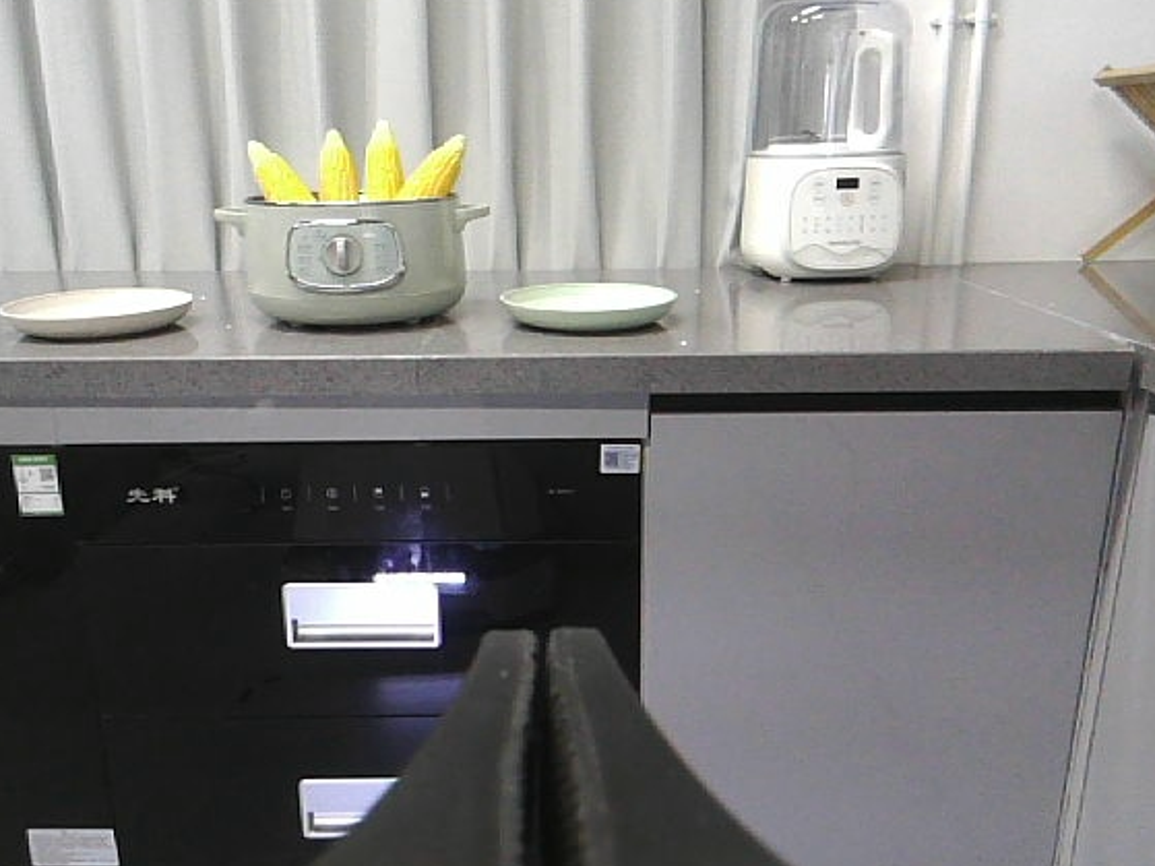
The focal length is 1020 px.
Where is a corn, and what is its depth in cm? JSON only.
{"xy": [383, 172], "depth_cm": 122.0}
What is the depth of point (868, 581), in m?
1.066
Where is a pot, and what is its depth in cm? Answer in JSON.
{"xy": [348, 263], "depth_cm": 105.6}
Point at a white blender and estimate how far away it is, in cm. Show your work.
Pixel: (827, 139)
Edges: (748, 135), (900, 137)
Apparent size = √((900 − 748)² + (137 − 135)²) = 152 px
Physical size ≈ 21.3 cm
Depth = focal length × physical size ÷ apparent size = 1020 × 21.3 ÷ 152 = 142.9 cm
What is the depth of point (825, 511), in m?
1.042
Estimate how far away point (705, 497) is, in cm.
104.0
